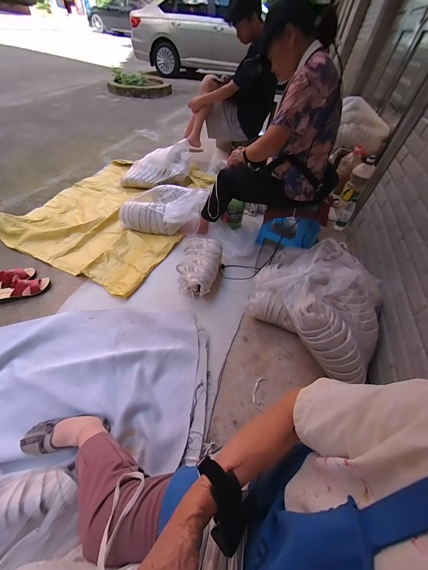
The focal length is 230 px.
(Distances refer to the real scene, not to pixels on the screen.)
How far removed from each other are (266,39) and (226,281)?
1006 mm

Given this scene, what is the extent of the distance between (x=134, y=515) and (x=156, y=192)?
5.198 ft

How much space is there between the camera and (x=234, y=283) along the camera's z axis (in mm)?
1201

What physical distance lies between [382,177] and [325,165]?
67.1 centimetres

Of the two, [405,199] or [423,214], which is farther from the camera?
[405,199]

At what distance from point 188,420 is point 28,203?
1.811 metres

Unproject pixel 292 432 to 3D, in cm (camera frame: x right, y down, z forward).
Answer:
(11.2, 20.9, 33.2)

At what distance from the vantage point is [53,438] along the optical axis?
2.244 feet

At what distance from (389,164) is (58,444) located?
2068mm

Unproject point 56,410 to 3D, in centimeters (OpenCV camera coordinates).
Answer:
(-51.1, 40.8, 76.0)

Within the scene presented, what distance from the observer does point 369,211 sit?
150.1cm

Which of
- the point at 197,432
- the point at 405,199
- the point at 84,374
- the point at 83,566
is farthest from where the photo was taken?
the point at 405,199

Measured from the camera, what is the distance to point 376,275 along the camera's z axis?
1169 millimetres

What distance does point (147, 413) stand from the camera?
2.573ft

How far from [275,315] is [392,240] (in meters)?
0.678

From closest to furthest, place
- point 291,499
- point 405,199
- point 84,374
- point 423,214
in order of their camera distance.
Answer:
point 291,499, point 84,374, point 423,214, point 405,199

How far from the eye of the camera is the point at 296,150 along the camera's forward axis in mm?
1016

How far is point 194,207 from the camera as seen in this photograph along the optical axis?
1.508 metres

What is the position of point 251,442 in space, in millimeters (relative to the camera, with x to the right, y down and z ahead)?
(53, 220, 328)

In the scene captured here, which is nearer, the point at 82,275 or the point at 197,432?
the point at 197,432

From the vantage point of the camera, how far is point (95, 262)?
1.206 metres

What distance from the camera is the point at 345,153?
6.733ft

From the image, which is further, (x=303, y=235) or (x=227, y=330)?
(x=303, y=235)
